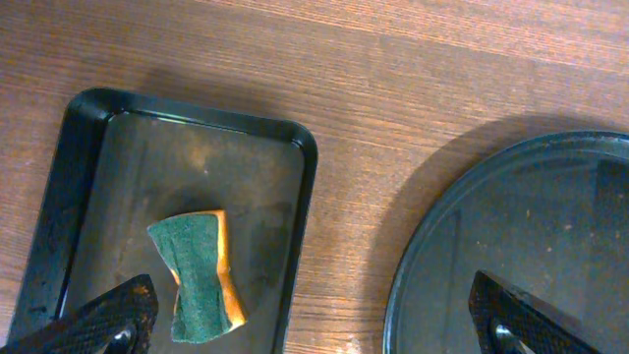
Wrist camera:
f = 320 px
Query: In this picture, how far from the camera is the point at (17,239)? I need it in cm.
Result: 26 centimetres
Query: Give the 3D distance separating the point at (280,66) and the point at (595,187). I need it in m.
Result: 0.31 metres
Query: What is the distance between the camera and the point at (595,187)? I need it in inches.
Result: 11 inches
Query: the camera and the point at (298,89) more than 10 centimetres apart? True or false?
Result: true
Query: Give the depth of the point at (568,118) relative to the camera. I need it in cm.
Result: 30 centimetres
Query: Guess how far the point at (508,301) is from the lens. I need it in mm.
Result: 77 millimetres
